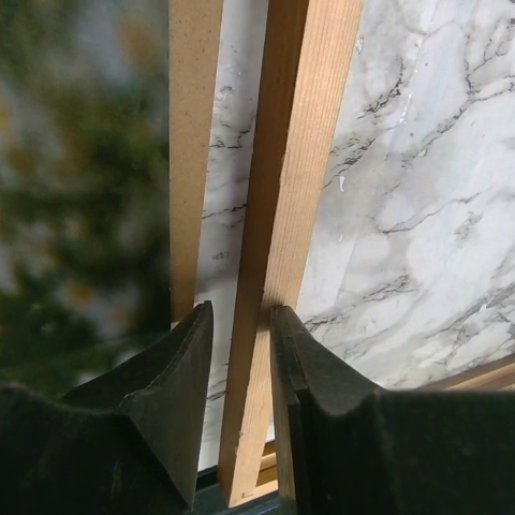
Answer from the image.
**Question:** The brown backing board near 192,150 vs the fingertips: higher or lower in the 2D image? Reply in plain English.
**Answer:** In the 2D image, the brown backing board near 192,150 appears higher than the fingertips.

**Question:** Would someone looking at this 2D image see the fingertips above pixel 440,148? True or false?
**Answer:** False.

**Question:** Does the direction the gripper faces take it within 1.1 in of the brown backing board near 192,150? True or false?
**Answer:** false

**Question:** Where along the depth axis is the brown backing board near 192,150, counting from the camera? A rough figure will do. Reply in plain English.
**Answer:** Estimated at 5 in.

